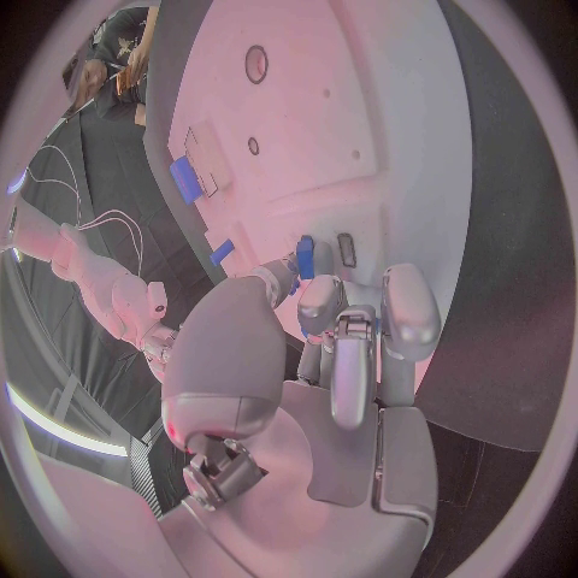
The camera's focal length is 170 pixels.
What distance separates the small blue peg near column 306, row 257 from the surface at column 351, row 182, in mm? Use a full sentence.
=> A string stretched from the small blue peg near column 306, row 257 to the surface at column 351, row 182 would measure 53 millimeters.
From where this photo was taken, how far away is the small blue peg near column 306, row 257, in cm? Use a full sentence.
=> The distance between the lens and the small blue peg near column 306, row 257 is 12.1 centimeters.
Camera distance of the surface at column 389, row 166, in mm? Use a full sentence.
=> The camera sees the surface at column 389, row 166 at a depth of 68 millimeters.
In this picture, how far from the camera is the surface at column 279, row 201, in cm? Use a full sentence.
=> The surface at column 279, row 201 appears at a camera distance of 13.7 centimeters.
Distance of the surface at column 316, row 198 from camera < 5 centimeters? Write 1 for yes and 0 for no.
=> 0
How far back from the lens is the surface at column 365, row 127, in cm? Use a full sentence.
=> The surface at column 365, row 127 is at a depth of 6.0 centimeters.
